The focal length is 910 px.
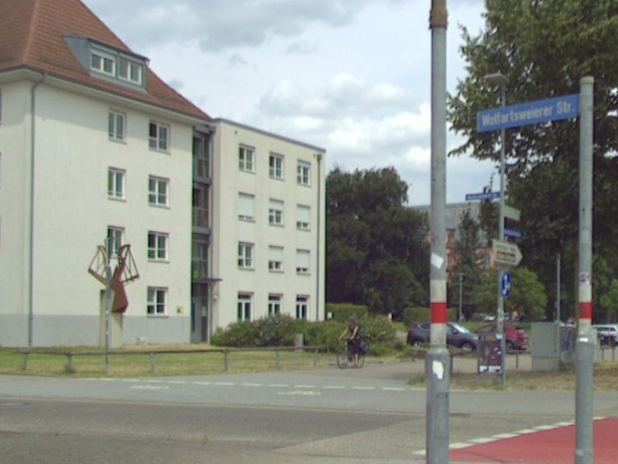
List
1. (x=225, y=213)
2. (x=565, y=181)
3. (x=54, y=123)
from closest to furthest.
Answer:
1. (x=565, y=181)
2. (x=54, y=123)
3. (x=225, y=213)

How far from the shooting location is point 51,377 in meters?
24.2

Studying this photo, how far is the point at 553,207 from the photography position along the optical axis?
877 inches

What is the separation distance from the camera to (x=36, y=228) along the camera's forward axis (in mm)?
39707

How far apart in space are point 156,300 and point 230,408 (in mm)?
30527

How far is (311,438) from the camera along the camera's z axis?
11.3 meters

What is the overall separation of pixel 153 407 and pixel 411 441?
6.58 meters

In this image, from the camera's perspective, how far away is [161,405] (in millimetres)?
16829

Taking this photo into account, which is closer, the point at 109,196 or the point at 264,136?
the point at 109,196

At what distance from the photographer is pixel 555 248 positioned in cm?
2346

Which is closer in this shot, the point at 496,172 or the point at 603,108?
the point at 603,108

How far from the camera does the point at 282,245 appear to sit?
180 ft

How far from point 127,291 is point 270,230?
12.2m

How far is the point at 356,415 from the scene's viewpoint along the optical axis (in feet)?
48.6

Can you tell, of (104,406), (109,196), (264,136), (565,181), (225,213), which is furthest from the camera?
(264,136)

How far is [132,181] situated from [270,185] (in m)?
11.4

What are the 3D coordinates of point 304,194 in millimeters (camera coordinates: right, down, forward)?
(-261, -2253, 57054)

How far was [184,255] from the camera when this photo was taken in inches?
1871

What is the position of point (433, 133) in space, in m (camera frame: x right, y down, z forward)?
(0.87, -0.66, 6.32)

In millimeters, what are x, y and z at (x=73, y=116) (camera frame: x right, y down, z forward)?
(-10596, -5021, 41830)

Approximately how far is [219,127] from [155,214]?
280 inches

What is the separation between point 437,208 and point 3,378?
20824 millimetres

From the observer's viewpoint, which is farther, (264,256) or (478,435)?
(264,256)
